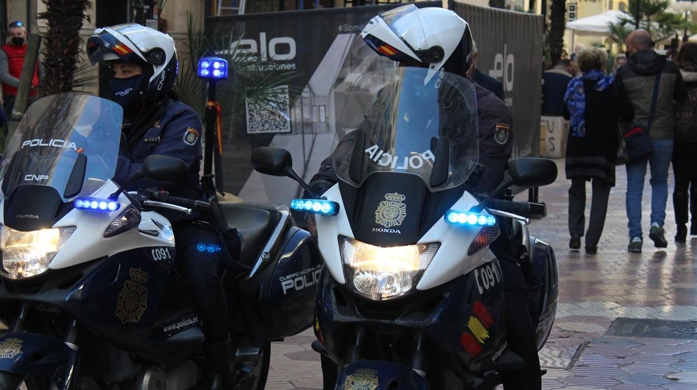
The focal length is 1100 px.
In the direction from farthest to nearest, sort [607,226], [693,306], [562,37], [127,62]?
[562,37], [607,226], [693,306], [127,62]

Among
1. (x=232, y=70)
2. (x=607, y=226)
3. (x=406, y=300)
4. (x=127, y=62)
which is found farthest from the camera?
(x=607, y=226)

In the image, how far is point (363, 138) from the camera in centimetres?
375

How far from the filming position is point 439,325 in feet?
11.2

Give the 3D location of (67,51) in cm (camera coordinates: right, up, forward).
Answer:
(-218, 111, 855)

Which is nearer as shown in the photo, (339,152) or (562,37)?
(339,152)

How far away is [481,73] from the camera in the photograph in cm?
934

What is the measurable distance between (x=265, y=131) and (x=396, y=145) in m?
7.60

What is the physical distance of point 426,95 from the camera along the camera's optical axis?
3762 millimetres

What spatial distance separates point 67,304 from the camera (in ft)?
12.3

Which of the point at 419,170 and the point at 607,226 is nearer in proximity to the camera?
the point at 419,170

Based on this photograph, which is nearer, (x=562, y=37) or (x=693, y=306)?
(x=693, y=306)

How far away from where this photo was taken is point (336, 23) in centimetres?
1080

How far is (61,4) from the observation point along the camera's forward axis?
27.8 feet

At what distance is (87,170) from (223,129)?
6849 mm

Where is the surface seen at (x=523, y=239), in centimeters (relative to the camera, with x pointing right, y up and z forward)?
(72, -19, 457)

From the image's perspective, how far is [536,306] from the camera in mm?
4508

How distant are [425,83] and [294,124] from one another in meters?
7.27

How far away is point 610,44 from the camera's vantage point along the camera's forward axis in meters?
52.3

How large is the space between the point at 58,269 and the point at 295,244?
1.60m

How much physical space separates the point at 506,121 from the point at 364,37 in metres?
0.65

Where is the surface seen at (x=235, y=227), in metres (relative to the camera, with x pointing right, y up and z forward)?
(-0.52, -0.15, 5.13)

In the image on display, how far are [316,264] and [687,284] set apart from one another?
14.9ft
